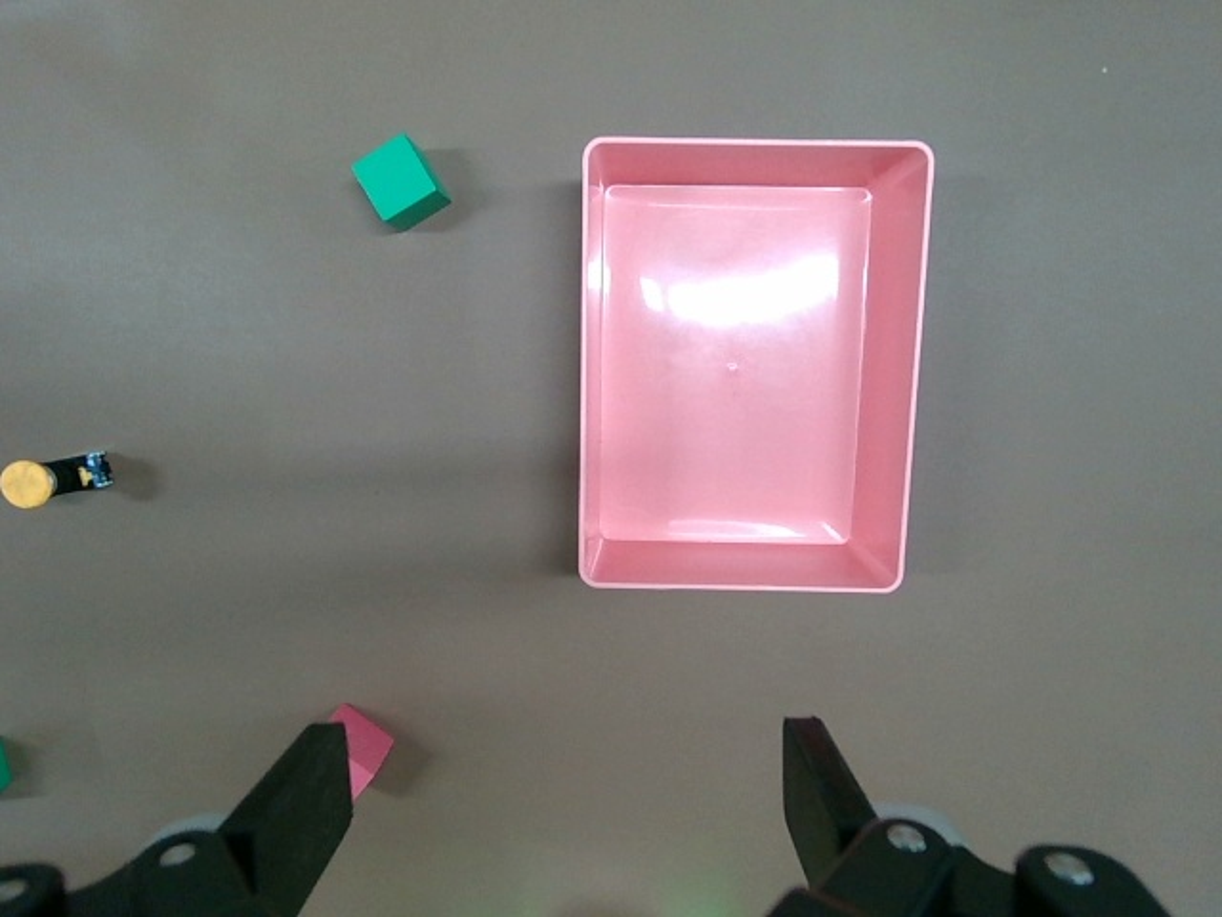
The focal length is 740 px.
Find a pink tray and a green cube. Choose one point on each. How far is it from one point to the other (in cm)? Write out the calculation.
Pink tray: at (753, 295), depth ≈ 61.4 cm
Green cube: at (405, 191), depth ≈ 56.1 cm
Offset in the image plane ≈ 28.2 cm
Depth offset = 61.4 − 56.1 = 5.3 cm
Distance = √(offset in the image plane² + depth offset²) = √(28.2² + 5.3²) = 28.7 cm
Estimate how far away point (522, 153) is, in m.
0.601
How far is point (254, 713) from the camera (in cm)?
68.6
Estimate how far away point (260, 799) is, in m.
0.119
